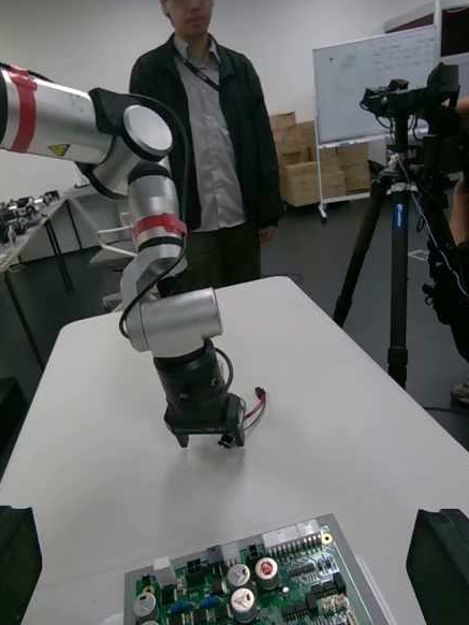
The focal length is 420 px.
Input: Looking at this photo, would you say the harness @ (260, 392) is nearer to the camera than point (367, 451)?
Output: Nope.
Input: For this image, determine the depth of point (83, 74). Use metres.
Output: 4.378 metres.
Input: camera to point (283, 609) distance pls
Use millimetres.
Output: 314 millimetres.
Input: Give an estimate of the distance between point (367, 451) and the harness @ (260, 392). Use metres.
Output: 0.240 metres.
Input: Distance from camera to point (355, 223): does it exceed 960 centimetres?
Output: Nope.
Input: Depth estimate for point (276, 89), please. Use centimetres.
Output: 481.4 centimetres.
